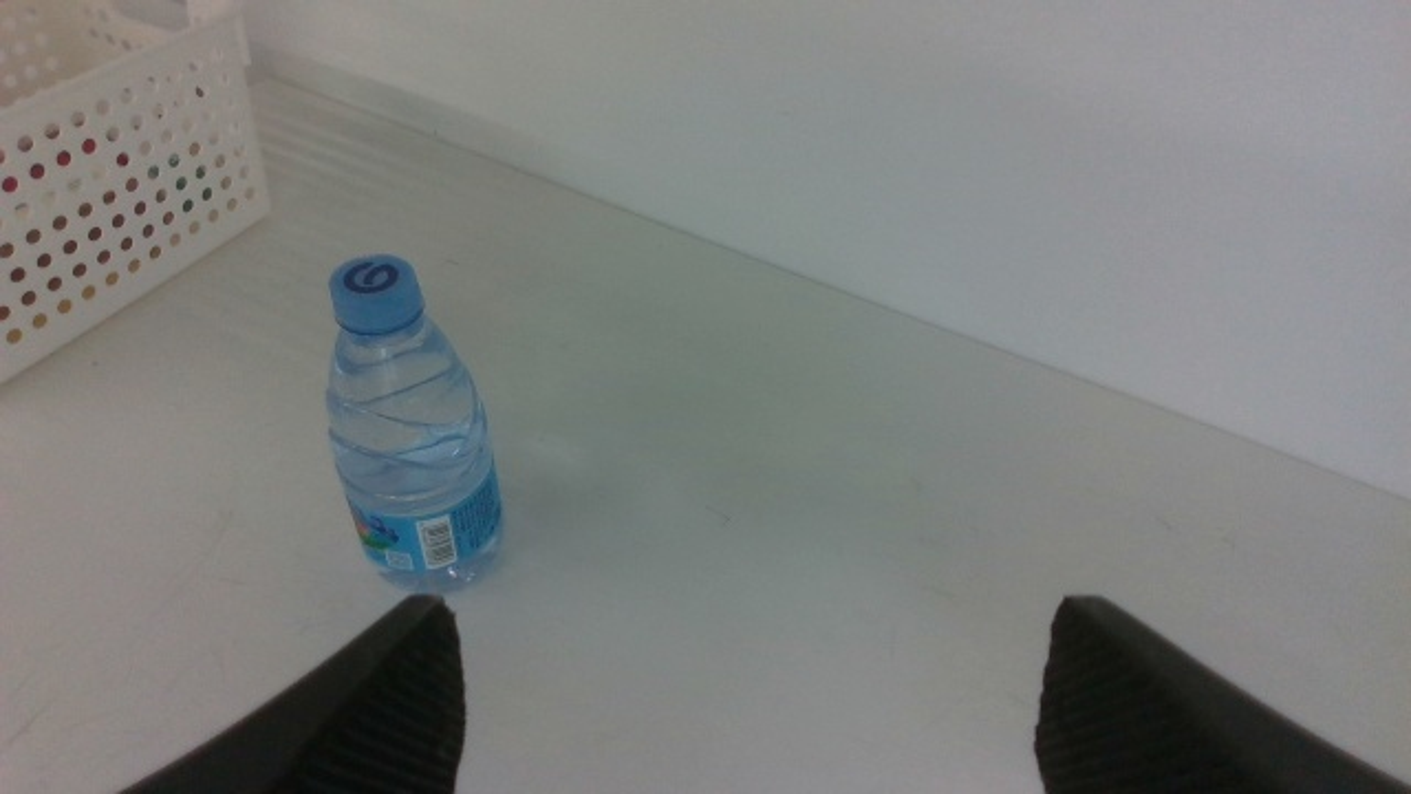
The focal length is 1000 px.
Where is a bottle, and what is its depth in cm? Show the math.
Position in the image: (413, 442)
Endpoints: (329, 439), (480, 401)
Span in the image = sqrt((480 - 329)^2 + (439 - 401)^2) = 156 px
Actual span: about 6.2 cm
Distance from the camera = focal length * actual span / span in the image = 1000 * 6.2 / 156 = 39.7 cm
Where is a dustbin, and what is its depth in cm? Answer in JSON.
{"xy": [122, 153], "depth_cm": 55.1}
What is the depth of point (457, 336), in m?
0.62
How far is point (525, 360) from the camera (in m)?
0.60
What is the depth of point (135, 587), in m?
0.47
